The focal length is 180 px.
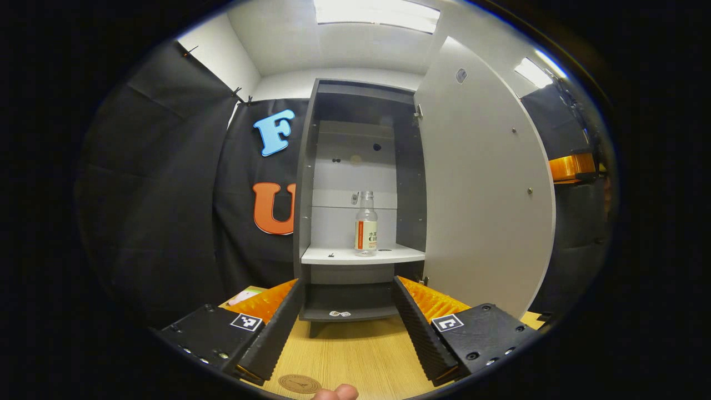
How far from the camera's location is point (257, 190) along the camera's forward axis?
0.840 meters

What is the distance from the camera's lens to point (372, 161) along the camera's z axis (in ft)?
2.358

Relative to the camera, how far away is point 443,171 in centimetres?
39.2

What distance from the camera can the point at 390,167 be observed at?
0.726m

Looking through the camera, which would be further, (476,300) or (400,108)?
(400,108)

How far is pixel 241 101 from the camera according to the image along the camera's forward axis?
0.885 m

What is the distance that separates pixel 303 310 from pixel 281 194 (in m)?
0.643

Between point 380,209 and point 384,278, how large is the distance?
0.333 m

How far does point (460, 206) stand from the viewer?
0.328 meters

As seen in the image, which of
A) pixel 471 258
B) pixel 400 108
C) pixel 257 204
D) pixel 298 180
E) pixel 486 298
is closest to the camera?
pixel 486 298

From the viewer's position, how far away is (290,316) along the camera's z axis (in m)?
0.098

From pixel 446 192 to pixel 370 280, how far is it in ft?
1.679

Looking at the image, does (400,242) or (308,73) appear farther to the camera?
(308,73)

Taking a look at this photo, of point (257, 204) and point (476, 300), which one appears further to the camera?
point (257, 204)

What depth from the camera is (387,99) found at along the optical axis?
0.507 metres

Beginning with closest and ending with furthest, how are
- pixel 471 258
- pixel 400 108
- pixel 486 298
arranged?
pixel 486 298 < pixel 471 258 < pixel 400 108

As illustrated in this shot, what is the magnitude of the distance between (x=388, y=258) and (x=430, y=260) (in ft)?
0.384

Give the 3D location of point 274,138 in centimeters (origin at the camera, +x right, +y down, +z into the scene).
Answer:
(-46.2, -42.1, 91.6)

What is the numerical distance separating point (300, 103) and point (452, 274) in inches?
50.03

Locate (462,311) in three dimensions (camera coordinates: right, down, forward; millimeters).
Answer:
(64, 73, 70)

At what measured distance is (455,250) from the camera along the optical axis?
330 millimetres

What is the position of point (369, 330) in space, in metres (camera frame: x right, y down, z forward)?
(0.057, 0.508, 0.460)

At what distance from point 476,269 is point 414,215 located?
316mm
